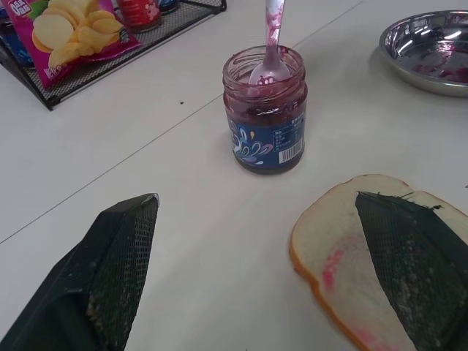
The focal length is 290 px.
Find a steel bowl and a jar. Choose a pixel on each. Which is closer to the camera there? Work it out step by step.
Steel bowl: pixel (431, 47), depth ≈ 28.6 cm
Jar: pixel (265, 110), depth ≈ 17.7 cm
Compare the depths: 17.7 < 28.6
Closer: jar
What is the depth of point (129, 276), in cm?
7.5
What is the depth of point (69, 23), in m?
0.318
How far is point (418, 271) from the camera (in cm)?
6.9
